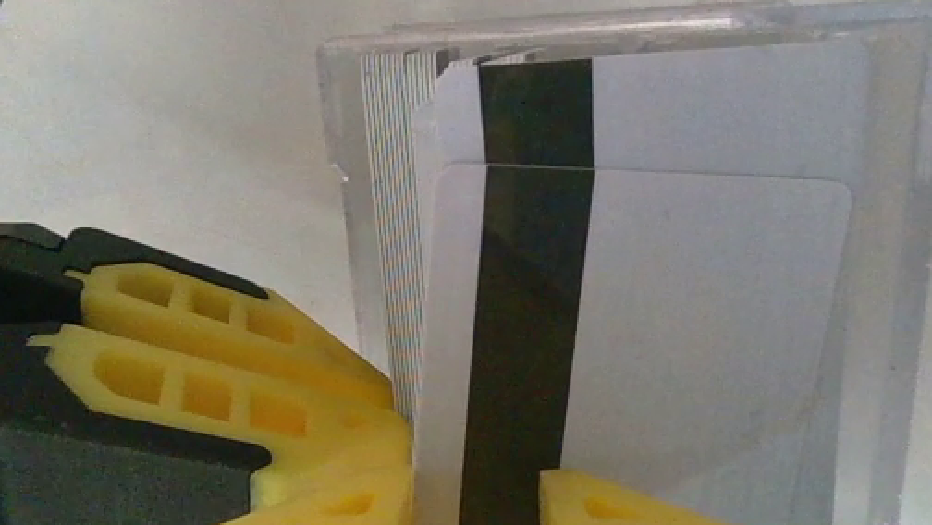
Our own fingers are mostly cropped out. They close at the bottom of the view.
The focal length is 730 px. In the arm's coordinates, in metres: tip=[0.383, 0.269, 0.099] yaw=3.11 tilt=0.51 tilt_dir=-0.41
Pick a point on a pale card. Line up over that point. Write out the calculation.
Pale card: pixel (696, 335)
Spot straight below the gripper: (480, 501)
Gap right in the picture ≈ 0.023 m
Gap up in the picture ≈ 0.026 m
Picture right, in the arm's axes = (cos(yaw), sin(yaw)) = (cos(3.11), sin(3.11)) = (-1.000, 0.032)
Picture up, in the arm's axes = (-sin(yaw), cos(yaw)) = (-0.032, -1.000)
Move = gap right * picture right + gap up * picture up = 0.023 * (-1.000, 0.032) + 0.026 * (-0.032, -1.000) = (-0.024, -0.025) m
Target = tip + move = (0.383, 0.269) + (-0.024, -0.025) = (0.359, 0.244) m
Length of the move = sqrt((-0.024)^2 + (-0.025)^2) = 0.035 m
Lined up already (within 0.02 m)? 0.035 >= 0.02, so no
